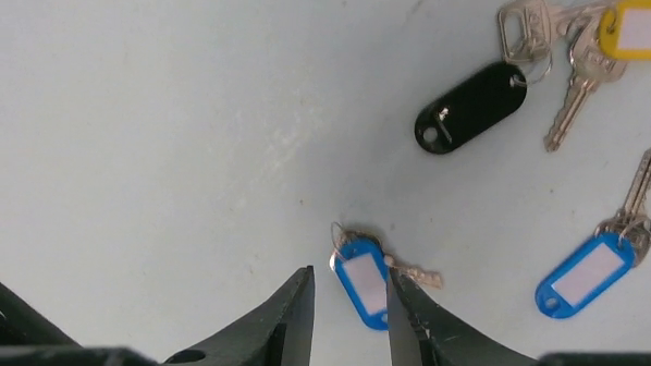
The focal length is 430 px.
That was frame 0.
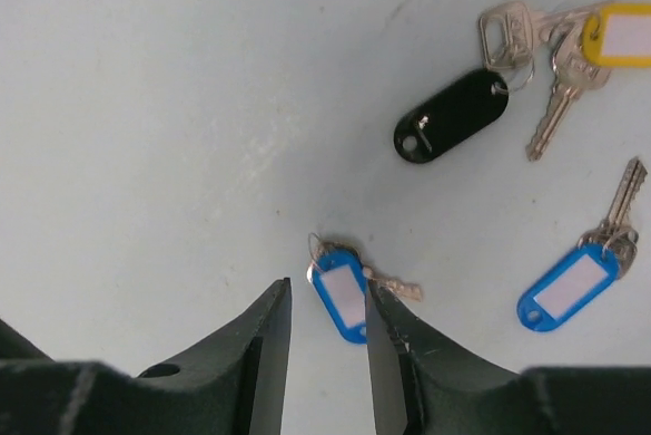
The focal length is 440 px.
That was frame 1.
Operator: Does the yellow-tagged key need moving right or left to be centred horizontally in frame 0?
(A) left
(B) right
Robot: A
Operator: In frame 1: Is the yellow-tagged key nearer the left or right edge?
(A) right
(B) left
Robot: A
